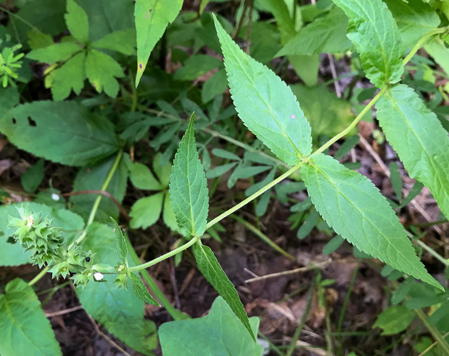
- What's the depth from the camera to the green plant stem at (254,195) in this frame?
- 0.199m
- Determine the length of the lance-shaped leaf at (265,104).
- 0.072m
